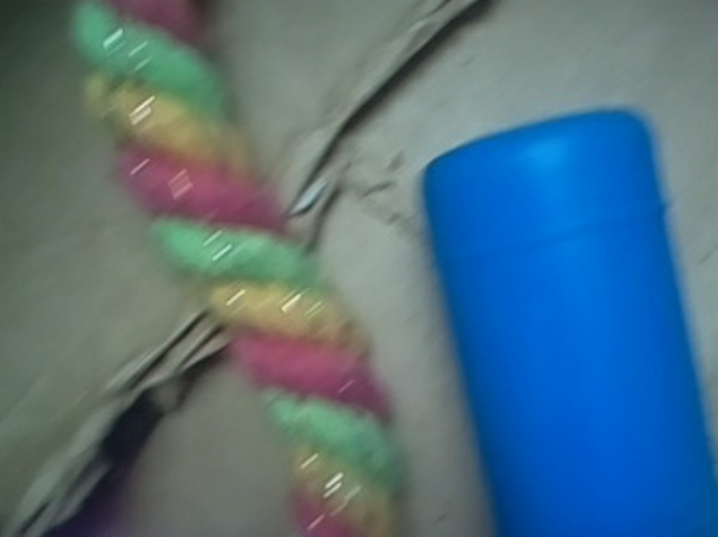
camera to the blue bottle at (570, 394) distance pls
approximately 8.9 cm
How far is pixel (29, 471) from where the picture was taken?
approximately 12.2 cm
